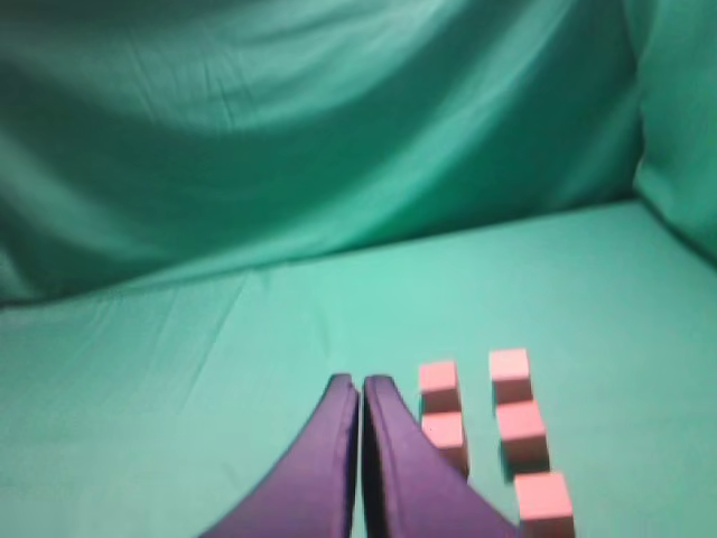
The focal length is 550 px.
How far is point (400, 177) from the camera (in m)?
0.736
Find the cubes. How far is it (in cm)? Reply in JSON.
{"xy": [510, 376], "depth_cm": 44.0}
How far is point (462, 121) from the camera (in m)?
0.685
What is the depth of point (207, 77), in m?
0.713
